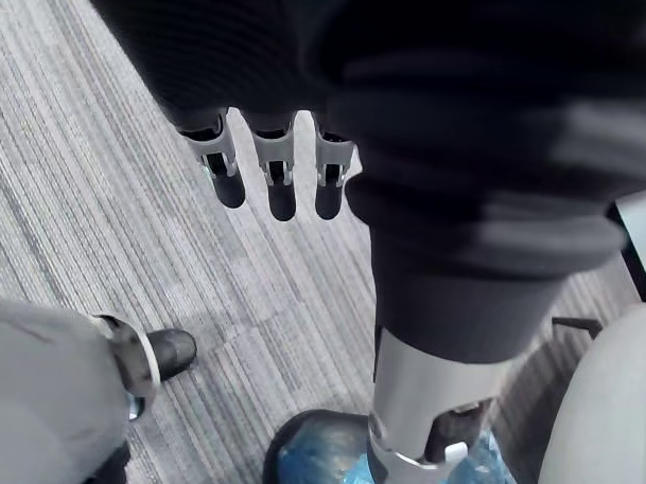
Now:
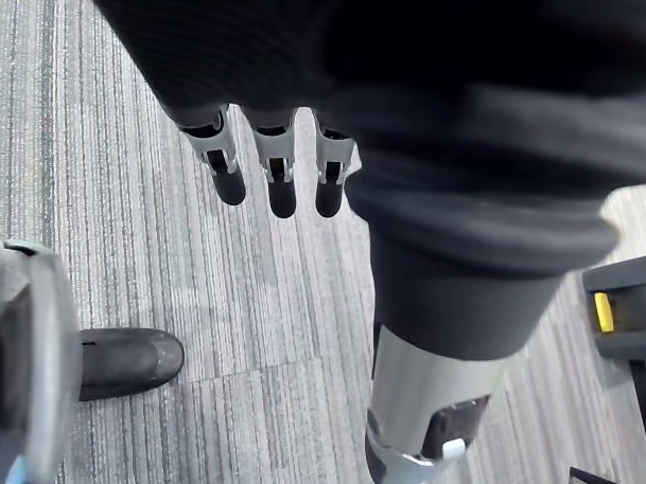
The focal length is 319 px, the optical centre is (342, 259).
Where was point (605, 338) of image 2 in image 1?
hidden
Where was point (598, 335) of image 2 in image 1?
hidden
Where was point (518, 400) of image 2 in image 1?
hidden
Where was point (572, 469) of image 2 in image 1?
[554, 319]
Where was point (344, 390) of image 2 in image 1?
[331, 320]
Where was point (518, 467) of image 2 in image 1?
hidden
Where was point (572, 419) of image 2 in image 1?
hidden
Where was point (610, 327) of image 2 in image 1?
hidden
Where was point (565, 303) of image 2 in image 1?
hidden
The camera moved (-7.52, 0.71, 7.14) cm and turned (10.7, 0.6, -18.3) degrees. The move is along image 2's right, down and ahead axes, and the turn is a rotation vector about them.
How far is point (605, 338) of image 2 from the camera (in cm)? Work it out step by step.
Same point in image 1: hidden, so can't triangulate
Depth by eye ~ 104.3 cm
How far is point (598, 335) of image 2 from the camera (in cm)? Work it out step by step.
Same point in image 1: hidden, so can't triangulate
Depth by eye ~ 101.4 cm
